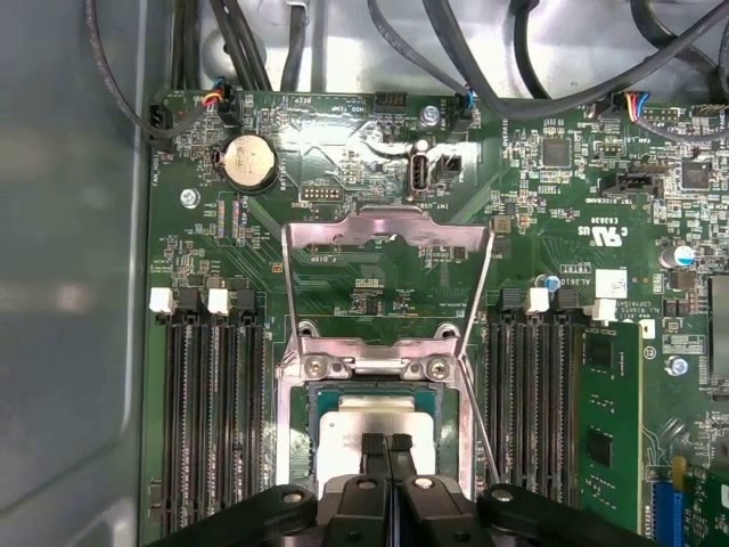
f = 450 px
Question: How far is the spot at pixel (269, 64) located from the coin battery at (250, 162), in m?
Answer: I get 0.055 meters.

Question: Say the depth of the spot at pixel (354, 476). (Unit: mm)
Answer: That's 117 millimeters.

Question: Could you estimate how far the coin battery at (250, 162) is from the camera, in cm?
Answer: It's 17.3 centimeters away.

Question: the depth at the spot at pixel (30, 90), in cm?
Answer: Close to 11.4 centimeters.

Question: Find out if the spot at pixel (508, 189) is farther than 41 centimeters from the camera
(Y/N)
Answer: N.

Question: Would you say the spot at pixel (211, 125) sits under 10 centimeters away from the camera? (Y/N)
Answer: N.

